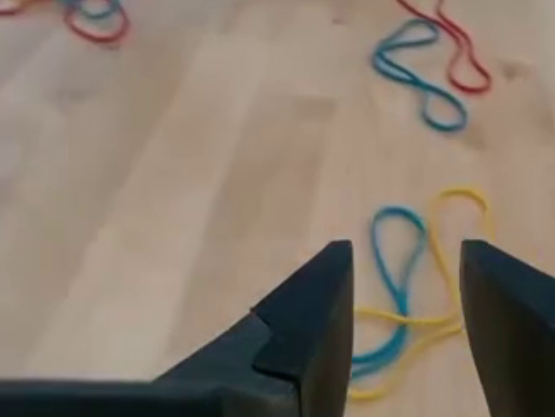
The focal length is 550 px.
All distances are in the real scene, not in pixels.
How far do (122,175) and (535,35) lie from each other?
0.32 meters

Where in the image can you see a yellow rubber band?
[443, 265]

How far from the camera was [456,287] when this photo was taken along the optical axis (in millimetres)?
248

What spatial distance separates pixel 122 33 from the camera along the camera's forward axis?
0.38 metres

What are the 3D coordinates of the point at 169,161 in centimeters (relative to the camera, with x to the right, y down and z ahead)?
(-5.5, -2.5, 29.8)

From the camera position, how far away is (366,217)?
0.903ft

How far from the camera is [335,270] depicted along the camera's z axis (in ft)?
0.29

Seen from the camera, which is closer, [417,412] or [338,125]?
[417,412]

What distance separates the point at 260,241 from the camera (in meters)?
0.26

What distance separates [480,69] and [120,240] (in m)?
0.26

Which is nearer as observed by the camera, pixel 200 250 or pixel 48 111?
pixel 200 250

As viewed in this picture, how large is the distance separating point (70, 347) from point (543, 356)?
0.20 meters

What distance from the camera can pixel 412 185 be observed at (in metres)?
0.29

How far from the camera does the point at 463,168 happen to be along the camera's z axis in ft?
0.98

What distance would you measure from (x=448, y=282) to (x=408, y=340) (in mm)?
37

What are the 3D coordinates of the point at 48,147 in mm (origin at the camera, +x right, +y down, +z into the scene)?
(-116, -32, 301)

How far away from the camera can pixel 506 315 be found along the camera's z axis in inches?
3.10

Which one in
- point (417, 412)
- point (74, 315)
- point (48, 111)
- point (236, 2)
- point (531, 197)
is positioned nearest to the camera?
point (417, 412)
